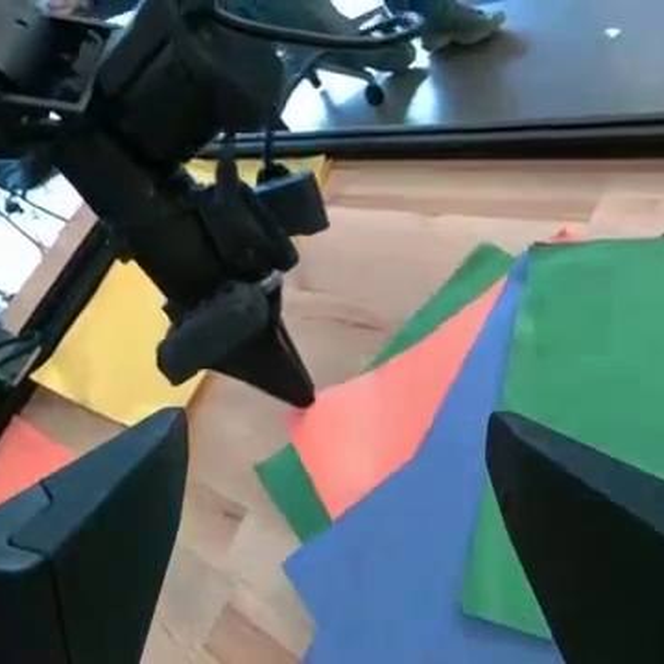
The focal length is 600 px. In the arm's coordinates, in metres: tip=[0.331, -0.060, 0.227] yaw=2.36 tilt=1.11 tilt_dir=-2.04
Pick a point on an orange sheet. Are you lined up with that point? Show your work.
Orange sheet: pixel (406, 428)
Where the gripper would land, going straight down: (588, 642)
Gap right in the picture ≈ -0.070 m
Gap up in the picture ≈ 0.128 m
Picture right, in the arm's axes = (cos(yaw), sin(yaw)) = (cos(2.36), sin(2.36)) = (-0.710, 0.704)
Picture up, in the arm's axes = (-sin(yaw), cos(yaw)) = (-0.704, -0.710)
Move = gap right × picture right + gap up × picture up = -0.070 × (-0.710, 0.704) + 0.128 × (-0.704, -0.710) = (-0.040, -0.140) m
Target = tip + move = (0.331, -0.060) + (-0.040, -0.140) = (0.291, -0.200) m
Length of the move = √((-0.040)² + (-0.140)²) = 0.146 m
Lined up (within 0.02 m)? 0.146 ≥ 0.02, so no
